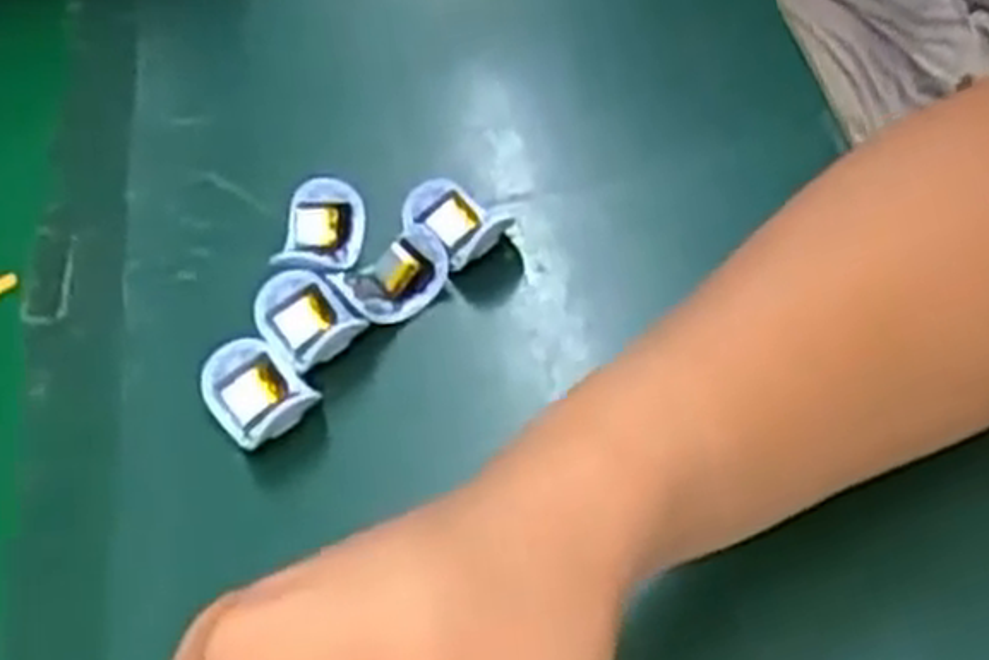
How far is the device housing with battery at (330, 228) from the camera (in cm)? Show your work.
Endpoints: (327, 177), (327, 269)
True size ≈ 3.6 cm
Apparent size = 269 − 177 = 92 px
Focal length ≈ 1270 px
Depth = focal length × true size ÷ apparent size = 1270 × 3.6 ÷ 92 = 49.7 cm
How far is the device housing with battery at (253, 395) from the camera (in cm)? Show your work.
Endpoints: (212, 354), (293, 429)
True size ≈ 3.9 cm
Apparent size = √((293 − 212)² + (429 − 354)²) = 110 px
Depth = focal length × true size ÷ apparent size = 1270 × 3.9 ÷ 110 = 45.0 cm
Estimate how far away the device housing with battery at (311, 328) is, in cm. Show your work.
Endpoints: (268, 278), (341, 353)
True size ≈ 3.9 cm
Apparent size = √((341 − 268)² + (353 − 278)²) = 105 px
Depth = focal length × true size ÷ apparent size = 1270 × 3.9 ÷ 105 = 47.2 cm
